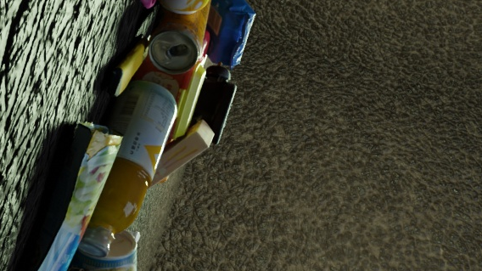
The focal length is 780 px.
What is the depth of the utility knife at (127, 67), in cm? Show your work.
Edges: (145, 39), (109, 93)
Physical span across the view ≈ 6.9 cm
Apparent span = √((145 - 109)² + (93 - 39)²) = 65 px
Distance from the camera = focal length · physical span / apparent span = 780 · 6.9 / 65 = 82.8 cm
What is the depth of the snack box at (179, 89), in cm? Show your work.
Edges: (204, 58), (169, 142)
Physical span across the view ≈ 10.6 cm
Apparent span = √((204 - 169)² + (142 - 58)²) = 91 px
Distance from the camera = focal length · physical span / apparent span = 780 · 10.6 / 91 = 90.9 cm
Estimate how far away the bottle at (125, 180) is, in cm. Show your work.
Edges: (155, 83), (90, 256)
Physical span across the view ≈ 19.0 cm
Apparent span = √((155 - 90)² + (256 - 83)²) = 185 px
Distance from the camera = focal length · physical span / apparent span = 780 · 19.0 / 185 = 80.1 cm
